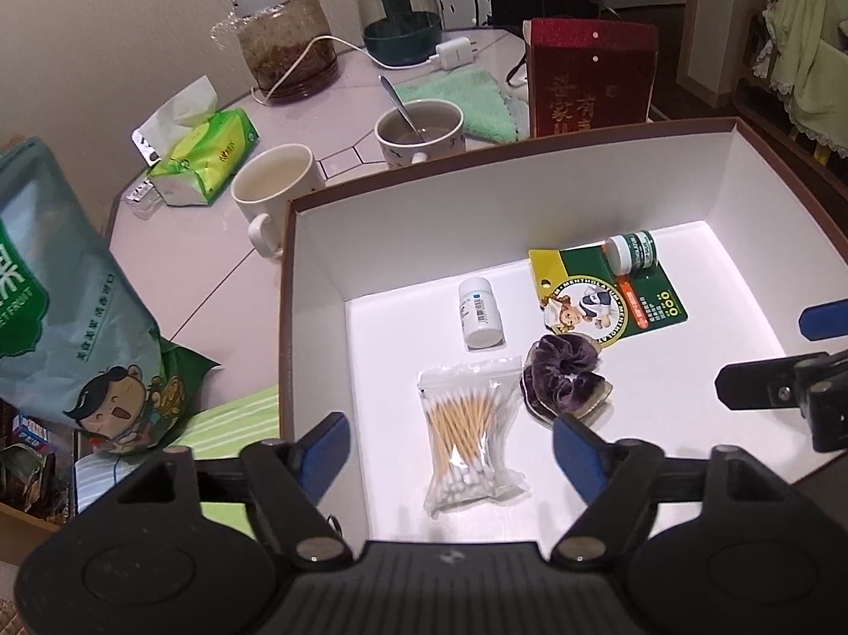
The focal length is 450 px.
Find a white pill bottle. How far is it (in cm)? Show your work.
Location: (481, 323)
Edges: (473, 277), (485, 347)
Apparent span = √((485 - 473)² + (347 - 277)²) = 71 px
True span ≈ 5.2 cm
Depth = focal length × true span / apparent span = 450 × 5.2 / 71 = 33.0 cm
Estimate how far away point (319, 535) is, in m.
0.06
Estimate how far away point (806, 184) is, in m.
1.36
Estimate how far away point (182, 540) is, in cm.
5.4
